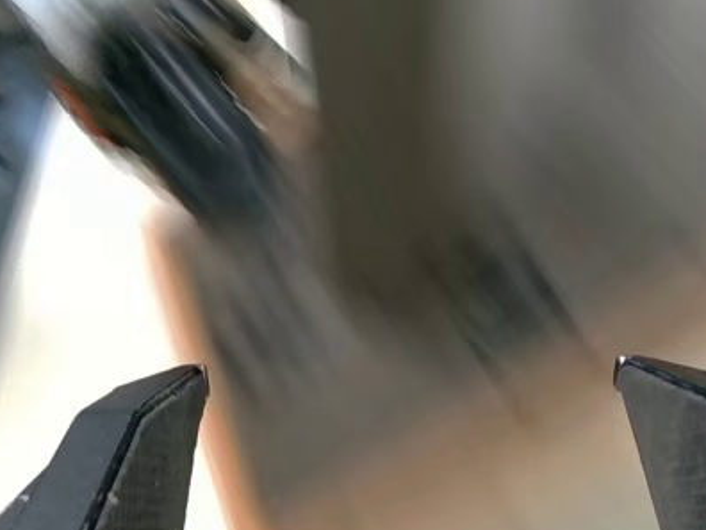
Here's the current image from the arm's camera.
distance camera to pixel x=186, y=377: 0.095 metres.
depth reading for pixel x=188, y=405: 0.091 metres.
pixel x=122, y=99 distance to camera: 0.182 metres.
3D dist pixel x=122, y=99 to pixel x=81, y=477: 0.135 metres.
pixel x=81, y=477 distance from lens: 0.067 metres.
